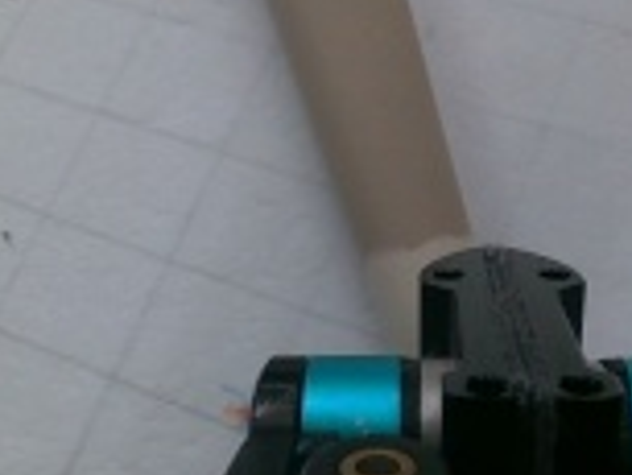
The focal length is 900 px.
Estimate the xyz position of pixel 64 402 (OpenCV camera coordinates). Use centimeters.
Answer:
(-3.7, 2.5, 13.7)

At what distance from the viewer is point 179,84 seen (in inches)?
6.04

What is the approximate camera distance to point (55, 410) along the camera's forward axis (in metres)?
0.137

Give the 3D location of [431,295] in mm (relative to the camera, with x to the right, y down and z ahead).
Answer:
(12, 6, 92)

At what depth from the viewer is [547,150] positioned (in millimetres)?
134

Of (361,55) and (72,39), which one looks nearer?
(361,55)

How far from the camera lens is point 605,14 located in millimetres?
140

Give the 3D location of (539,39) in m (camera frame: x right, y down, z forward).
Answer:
(0.036, -0.031, 0.141)

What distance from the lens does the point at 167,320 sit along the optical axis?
0.453 ft

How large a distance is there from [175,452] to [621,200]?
74 millimetres

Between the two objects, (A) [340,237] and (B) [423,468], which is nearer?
(B) [423,468]

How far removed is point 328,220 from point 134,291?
1.26 inches

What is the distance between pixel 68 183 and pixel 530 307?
0.090 meters

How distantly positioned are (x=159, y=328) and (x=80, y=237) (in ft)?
0.070

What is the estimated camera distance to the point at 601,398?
0.232ft

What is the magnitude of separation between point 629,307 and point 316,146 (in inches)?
2.13

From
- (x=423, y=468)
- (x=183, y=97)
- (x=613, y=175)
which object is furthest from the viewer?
(x=183, y=97)

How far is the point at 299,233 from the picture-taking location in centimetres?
13.8

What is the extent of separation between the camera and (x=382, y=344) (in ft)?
0.402

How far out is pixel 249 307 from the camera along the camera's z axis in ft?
0.446

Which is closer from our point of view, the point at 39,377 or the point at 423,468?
the point at 423,468

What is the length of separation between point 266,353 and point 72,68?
0.063m

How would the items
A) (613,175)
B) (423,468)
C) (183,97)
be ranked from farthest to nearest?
(183,97) > (613,175) > (423,468)
